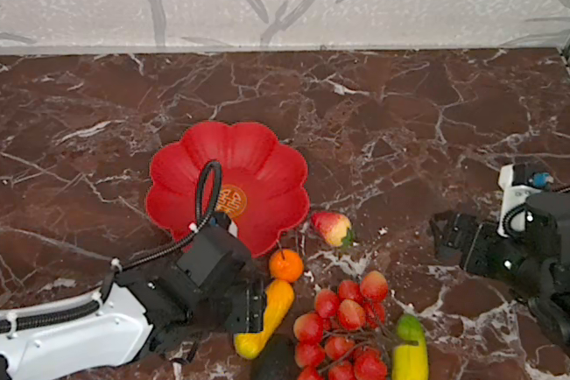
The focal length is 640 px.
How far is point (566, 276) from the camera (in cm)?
65.2
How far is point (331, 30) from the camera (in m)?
1.245
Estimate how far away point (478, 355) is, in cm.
87.5
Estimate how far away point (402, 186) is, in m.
1.055
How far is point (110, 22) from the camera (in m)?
1.230
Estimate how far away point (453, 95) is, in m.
1.176
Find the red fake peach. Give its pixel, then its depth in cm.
(336, 228), 94.9 cm
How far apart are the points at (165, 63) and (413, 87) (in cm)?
46.7
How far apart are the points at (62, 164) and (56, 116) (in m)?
0.106
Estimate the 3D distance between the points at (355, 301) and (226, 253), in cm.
25.9
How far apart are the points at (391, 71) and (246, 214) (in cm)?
41.6
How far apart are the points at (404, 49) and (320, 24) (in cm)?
17.0
